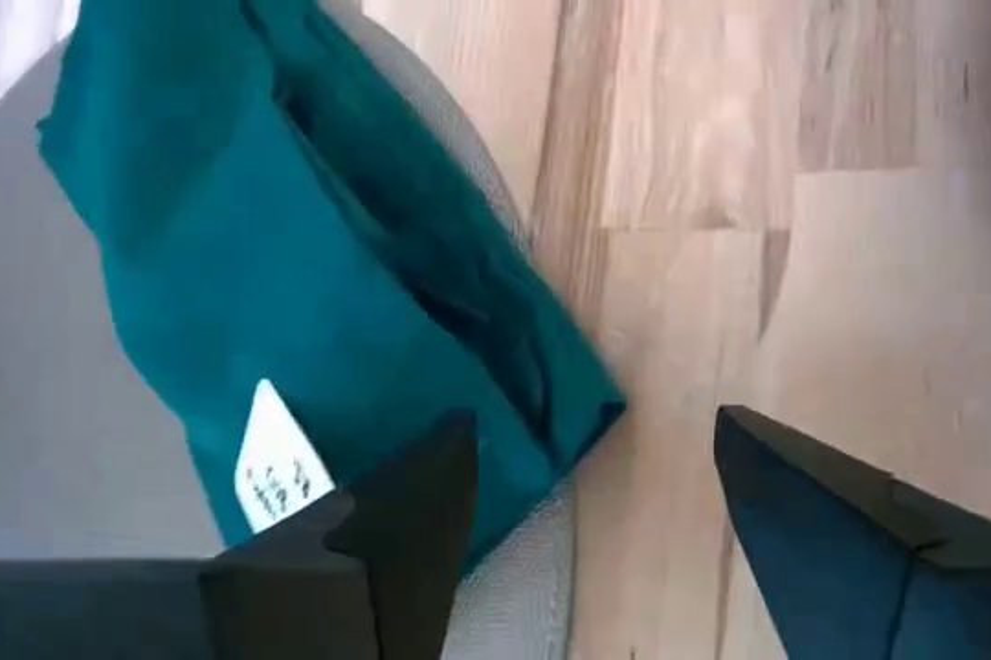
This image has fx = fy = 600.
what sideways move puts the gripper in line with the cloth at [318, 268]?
Left by 6.9 centimetres
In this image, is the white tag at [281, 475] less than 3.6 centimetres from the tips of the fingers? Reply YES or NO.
NO
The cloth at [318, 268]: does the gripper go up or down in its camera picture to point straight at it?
Up
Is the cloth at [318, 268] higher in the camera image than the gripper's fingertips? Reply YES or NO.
YES
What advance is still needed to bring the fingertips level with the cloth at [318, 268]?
5.1 centimetres
